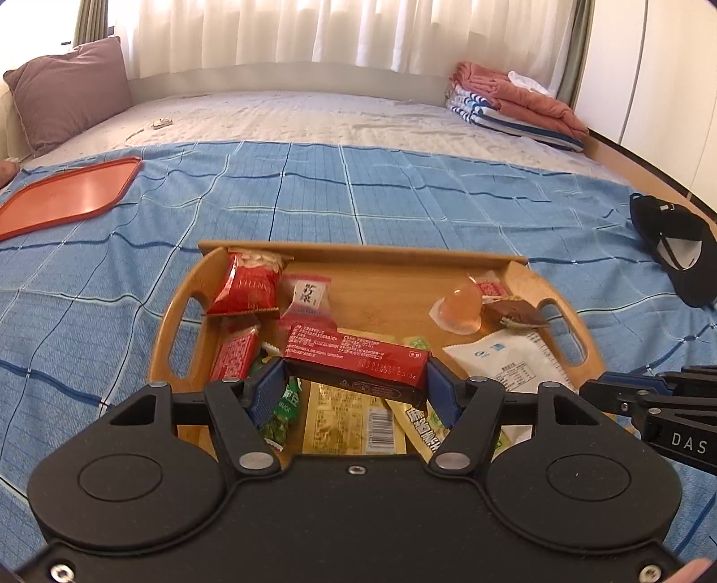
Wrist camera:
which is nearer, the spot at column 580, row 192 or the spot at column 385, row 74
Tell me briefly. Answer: It's the spot at column 580, row 192.
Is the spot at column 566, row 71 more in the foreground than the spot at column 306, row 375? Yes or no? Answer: no
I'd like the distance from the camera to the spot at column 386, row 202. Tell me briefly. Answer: About 0.496 meters from the camera.
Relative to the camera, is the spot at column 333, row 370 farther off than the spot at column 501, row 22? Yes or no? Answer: no
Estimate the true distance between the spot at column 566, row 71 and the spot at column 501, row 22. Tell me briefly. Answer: approx 0.437 meters
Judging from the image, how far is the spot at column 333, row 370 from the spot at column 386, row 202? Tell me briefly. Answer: I'd say 0.390 meters.
